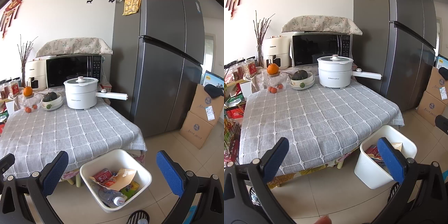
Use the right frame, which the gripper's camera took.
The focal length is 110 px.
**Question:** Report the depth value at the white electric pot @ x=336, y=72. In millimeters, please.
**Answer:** 580 millimeters

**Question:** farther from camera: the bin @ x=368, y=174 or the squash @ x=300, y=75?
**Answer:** the squash

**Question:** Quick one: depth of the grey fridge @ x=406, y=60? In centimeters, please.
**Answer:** 59.7 centimeters

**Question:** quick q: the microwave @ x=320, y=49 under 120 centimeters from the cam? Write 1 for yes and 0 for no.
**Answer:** 1

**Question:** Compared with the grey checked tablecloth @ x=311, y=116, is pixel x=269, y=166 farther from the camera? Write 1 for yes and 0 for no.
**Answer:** 0

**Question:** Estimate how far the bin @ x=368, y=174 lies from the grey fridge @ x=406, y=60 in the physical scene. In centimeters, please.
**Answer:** 78.9 centimeters

